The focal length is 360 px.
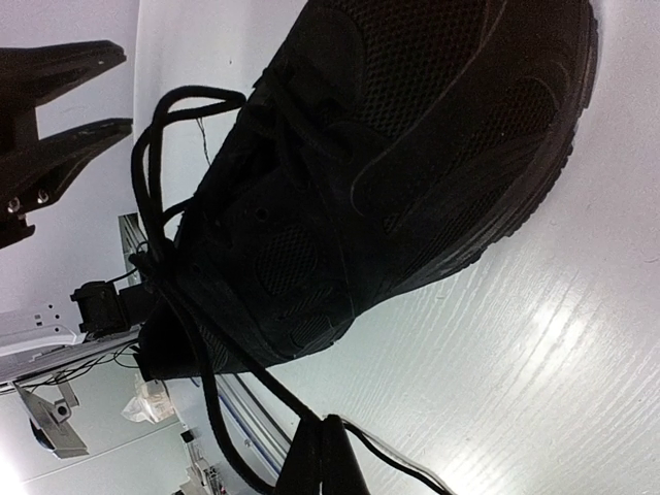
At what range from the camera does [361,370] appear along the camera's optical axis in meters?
0.219

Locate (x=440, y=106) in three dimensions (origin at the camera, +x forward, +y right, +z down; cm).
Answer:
(7.6, 2.8, -3.3)

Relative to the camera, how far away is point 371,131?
83 millimetres

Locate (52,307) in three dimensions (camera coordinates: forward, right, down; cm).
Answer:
(39.6, -38.1, 8.4)

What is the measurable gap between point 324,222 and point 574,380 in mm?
122

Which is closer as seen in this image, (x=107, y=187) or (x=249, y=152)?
(x=249, y=152)

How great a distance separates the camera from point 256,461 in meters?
0.437

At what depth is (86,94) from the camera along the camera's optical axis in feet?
1.449

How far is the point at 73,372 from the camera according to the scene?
672mm

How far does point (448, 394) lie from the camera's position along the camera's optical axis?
17.0 cm

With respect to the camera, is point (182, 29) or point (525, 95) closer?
point (525, 95)

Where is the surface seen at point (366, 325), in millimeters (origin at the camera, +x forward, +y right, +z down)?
(205, 26, 45)

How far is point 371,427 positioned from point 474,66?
0.752 ft

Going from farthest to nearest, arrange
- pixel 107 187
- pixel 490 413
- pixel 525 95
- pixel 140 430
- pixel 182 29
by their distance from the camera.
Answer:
pixel 140 430 → pixel 107 187 → pixel 182 29 → pixel 490 413 → pixel 525 95

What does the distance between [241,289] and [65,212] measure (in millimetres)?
604

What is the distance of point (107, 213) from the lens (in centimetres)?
58.2

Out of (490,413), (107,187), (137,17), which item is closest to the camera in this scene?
(490,413)

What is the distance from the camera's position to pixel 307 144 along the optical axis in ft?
0.297

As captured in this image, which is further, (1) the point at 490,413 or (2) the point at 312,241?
(1) the point at 490,413

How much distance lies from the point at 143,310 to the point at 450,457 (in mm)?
477

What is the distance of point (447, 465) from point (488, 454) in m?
0.035

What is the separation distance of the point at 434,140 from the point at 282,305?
0.222ft

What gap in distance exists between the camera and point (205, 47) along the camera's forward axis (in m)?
0.274
